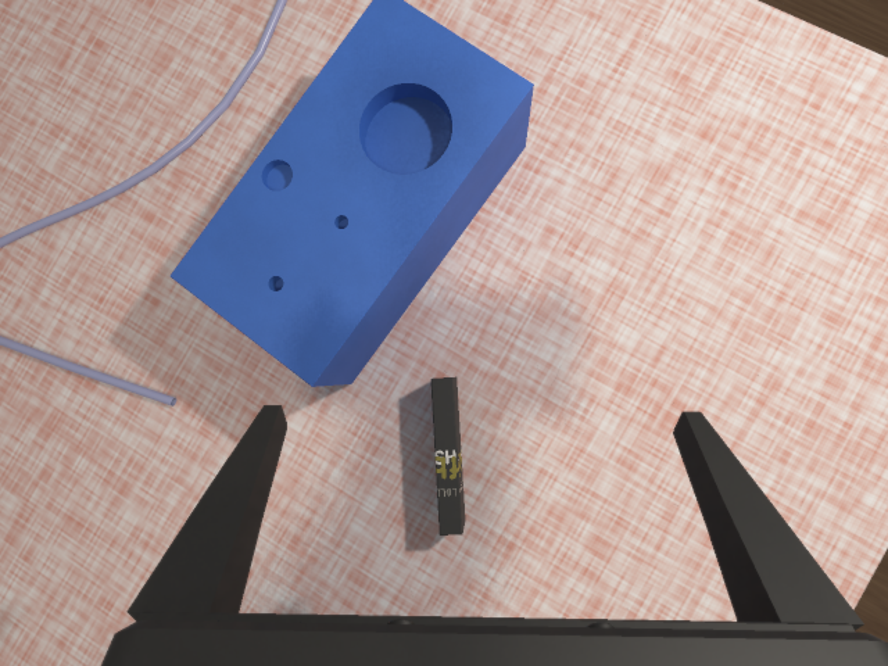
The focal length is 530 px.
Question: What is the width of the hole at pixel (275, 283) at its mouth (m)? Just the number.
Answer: 0.008

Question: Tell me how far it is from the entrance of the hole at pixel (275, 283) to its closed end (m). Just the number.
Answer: 0.009

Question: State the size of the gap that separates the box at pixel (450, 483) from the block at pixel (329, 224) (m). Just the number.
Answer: 0.043

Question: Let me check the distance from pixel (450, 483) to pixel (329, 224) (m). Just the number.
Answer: 0.162

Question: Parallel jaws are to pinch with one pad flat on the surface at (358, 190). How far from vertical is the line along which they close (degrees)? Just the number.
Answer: 0

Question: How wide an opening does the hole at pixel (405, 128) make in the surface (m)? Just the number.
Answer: 0.050

